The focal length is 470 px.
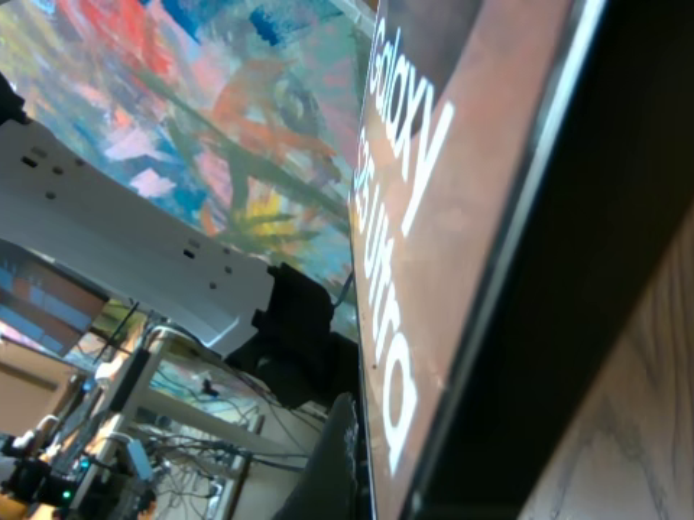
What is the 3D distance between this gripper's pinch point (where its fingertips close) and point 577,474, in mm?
238

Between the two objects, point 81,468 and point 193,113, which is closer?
point 193,113

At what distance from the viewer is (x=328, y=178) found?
1.107 meters

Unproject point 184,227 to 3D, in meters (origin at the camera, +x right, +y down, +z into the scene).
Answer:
(-0.115, -0.023, 0.337)

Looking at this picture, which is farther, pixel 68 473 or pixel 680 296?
pixel 68 473

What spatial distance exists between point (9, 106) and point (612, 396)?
16.10 inches

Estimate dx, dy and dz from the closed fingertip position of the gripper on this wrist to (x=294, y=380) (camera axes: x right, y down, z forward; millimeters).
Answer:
(-44, 60, 274)

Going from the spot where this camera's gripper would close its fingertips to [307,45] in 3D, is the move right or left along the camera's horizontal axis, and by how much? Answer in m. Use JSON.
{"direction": "left", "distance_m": 0.074}

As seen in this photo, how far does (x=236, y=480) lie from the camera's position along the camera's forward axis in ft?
8.525

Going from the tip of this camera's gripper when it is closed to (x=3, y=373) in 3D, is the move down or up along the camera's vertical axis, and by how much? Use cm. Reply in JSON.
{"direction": "down", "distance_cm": 82.3}

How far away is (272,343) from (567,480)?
0.703ft

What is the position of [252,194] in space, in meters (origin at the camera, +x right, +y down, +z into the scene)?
(-0.247, -0.173, 1.245)

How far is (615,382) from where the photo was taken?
0.279 meters

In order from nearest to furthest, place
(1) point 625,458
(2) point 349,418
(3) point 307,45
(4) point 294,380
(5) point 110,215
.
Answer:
(2) point 349,418
(1) point 625,458
(5) point 110,215
(4) point 294,380
(3) point 307,45

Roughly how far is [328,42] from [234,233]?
74.0cm

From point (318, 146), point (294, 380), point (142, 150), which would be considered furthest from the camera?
point (142, 150)

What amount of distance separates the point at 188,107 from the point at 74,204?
0.834m

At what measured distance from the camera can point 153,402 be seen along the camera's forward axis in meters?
1.438

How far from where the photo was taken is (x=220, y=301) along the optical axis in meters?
0.336

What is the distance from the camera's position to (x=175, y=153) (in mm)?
1190

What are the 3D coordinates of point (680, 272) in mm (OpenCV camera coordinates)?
(206, 8, 280)

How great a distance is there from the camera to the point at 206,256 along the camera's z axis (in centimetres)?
33.8

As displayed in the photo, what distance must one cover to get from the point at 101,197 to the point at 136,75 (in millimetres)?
840

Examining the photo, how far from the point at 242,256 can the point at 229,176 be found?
35.62 inches

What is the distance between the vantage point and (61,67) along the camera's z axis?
105.7 cm

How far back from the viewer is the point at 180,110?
41.80 inches

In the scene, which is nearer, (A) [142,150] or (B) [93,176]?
(B) [93,176]
